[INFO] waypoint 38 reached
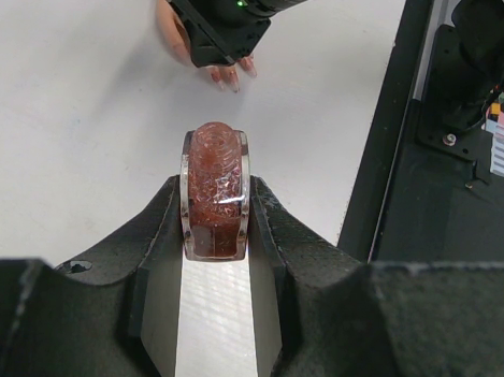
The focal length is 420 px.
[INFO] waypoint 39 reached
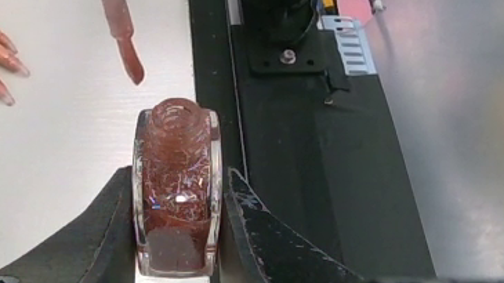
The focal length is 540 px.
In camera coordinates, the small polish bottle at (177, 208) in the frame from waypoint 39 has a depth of 0.123 m.
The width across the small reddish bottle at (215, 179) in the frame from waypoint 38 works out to 0.021 m.
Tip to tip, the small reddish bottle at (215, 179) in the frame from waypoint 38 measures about 0.046 m.
